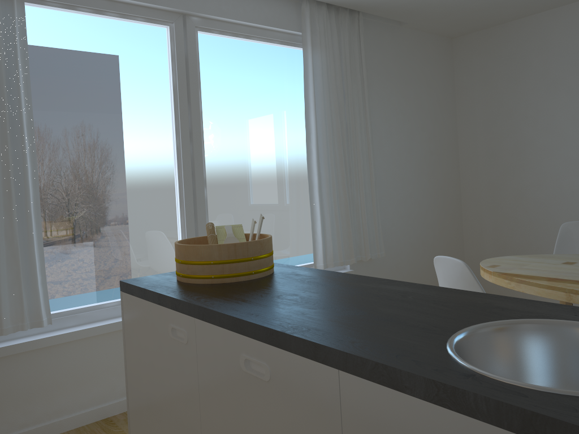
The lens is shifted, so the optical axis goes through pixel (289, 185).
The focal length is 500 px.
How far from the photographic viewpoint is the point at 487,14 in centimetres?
450

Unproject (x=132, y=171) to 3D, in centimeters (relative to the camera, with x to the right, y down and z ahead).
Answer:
(-98, -9, 312)

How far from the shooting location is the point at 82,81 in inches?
116

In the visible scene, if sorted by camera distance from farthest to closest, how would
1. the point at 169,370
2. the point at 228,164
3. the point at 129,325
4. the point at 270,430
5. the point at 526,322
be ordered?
the point at 228,164
the point at 129,325
the point at 169,370
the point at 270,430
the point at 526,322

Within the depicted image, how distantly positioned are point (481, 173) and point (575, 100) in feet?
3.55

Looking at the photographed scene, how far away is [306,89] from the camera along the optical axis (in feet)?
12.8

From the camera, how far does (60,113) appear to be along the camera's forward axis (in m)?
2.88

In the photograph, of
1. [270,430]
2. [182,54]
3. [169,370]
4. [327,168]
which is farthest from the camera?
[327,168]

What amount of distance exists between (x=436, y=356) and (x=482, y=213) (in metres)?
4.46

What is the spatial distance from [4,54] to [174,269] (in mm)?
1582

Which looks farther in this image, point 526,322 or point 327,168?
point 327,168

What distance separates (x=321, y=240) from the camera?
3.85 meters

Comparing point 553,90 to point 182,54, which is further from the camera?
point 553,90

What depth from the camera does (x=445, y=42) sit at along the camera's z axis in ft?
16.9

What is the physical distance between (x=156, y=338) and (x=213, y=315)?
1.36ft

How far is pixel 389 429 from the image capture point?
0.90 m

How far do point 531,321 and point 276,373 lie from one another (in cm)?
58

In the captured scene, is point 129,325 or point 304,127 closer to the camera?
point 129,325

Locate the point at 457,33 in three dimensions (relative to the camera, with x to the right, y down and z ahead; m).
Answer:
(1.69, -1.53, 5.04)

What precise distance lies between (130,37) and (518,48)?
3.52 metres

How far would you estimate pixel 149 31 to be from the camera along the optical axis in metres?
3.23

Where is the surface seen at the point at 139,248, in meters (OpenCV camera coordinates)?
(-0.94, 0.40, 3.14)

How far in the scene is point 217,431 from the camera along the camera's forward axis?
1.39 meters
